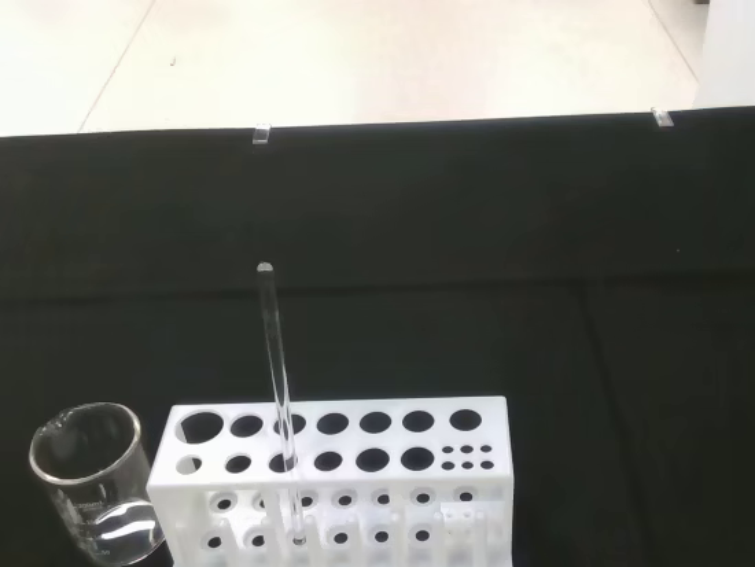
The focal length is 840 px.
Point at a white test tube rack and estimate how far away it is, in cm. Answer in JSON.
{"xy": [407, 500], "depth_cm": 52.9}
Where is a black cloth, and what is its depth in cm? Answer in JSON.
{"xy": [663, 291], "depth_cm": 79.9}
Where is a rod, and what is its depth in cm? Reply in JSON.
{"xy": [264, 271], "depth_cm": 42.1}
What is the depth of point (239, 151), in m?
1.019
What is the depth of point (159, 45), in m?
2.835
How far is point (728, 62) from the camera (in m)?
1.672
